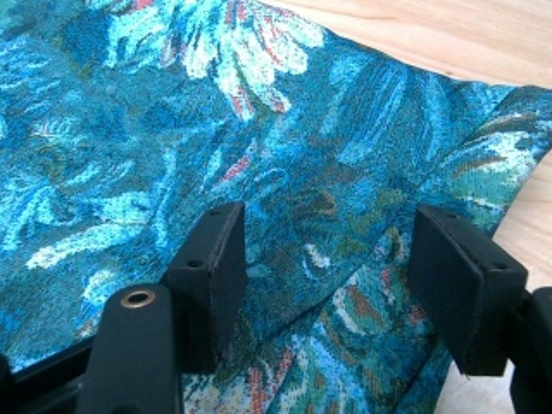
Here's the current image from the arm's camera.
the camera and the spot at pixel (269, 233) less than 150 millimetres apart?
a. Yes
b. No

a.

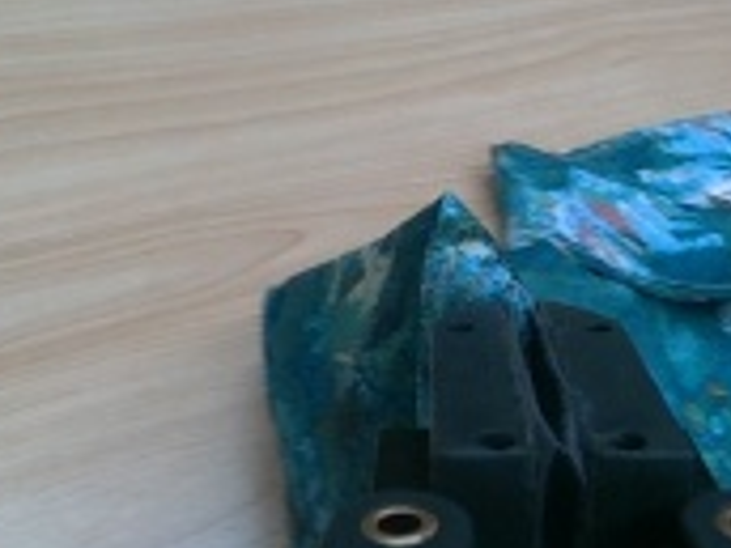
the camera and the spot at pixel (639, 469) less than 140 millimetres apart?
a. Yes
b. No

a.

